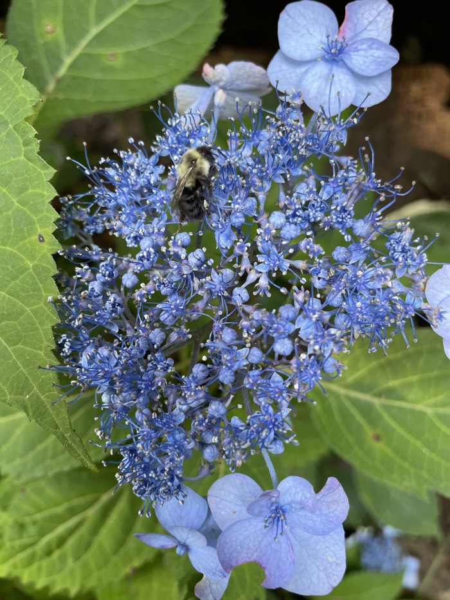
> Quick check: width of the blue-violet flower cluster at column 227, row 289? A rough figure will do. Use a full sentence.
The real width of the blue-violet flower cluster at column 227, row 289 is roughly 8 cm.
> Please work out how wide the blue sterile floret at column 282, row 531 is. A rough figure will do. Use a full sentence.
The estimated width of the blue sterile floret at column 282, row 531 is 3 cm.
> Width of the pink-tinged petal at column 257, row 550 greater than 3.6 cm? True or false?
False
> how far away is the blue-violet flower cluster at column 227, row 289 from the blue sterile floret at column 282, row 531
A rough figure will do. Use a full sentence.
The distance separating the blue sterile floret at column 282, row 531 and the blue-violet flower cluster at column 227, row 289 is roughly 5 cm.
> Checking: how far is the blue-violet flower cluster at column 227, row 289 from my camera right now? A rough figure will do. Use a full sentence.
The depth at the blue-violet flower cluster at column 227, row 289 is 18 cm.
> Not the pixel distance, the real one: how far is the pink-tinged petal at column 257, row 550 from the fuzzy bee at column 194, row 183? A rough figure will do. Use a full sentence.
The fuzzy bee at column 194, row 183 lies at a distance from the pink-tinged petal at column 257, row 550 of about 7 cm.
